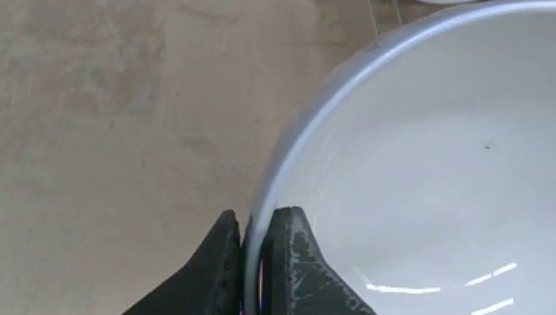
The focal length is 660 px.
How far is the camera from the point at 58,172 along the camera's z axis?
319 millimetres

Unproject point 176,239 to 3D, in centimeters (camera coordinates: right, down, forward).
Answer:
(-5.0, 4.0, 32.8)

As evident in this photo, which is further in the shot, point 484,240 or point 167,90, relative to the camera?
point 167,90

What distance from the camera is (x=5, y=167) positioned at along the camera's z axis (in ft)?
1.019

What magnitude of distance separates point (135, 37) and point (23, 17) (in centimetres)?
5.7

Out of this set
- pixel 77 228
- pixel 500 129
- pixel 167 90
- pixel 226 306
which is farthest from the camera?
pixel 167 90

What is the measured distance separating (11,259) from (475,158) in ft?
0.720

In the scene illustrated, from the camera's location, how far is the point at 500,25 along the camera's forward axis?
13.4 cm

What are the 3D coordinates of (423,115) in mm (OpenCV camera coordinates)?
(35, -10, 157)

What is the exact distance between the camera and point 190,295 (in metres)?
0.098

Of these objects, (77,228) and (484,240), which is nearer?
(484,240)

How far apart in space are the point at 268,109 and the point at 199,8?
7.1 cm

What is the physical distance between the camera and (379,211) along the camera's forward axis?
16.6 cm

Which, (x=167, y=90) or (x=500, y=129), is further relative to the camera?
(x=167, y=90)

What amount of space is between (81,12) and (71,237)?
0.396 feet

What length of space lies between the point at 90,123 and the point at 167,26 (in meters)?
0.072

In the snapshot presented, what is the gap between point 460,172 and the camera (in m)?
0.166

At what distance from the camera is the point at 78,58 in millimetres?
341

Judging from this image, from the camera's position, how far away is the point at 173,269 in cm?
32.3

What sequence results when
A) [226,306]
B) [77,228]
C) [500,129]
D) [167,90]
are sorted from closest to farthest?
[226,306]
[500,129]
[77,228]
[167,90]

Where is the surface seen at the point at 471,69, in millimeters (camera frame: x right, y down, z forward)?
(44, -20, 148)

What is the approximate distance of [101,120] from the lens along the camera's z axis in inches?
13.17

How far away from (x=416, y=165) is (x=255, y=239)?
55 millimetres
